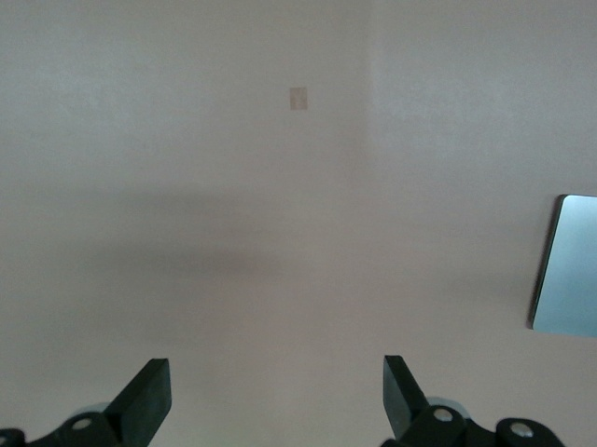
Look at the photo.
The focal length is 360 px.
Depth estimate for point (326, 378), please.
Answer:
Around 0.586 m.
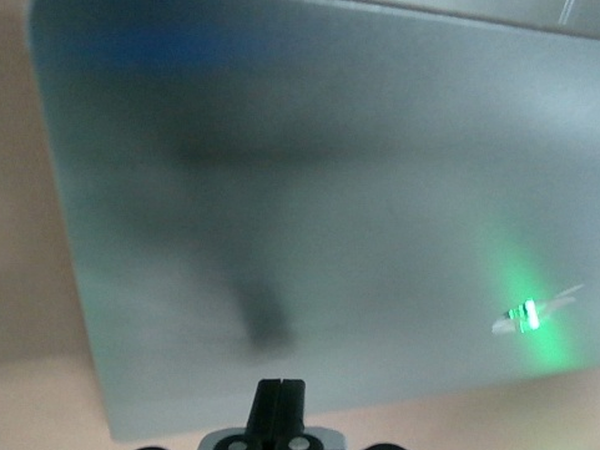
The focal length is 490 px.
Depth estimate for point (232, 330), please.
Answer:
Around 0.199 m.
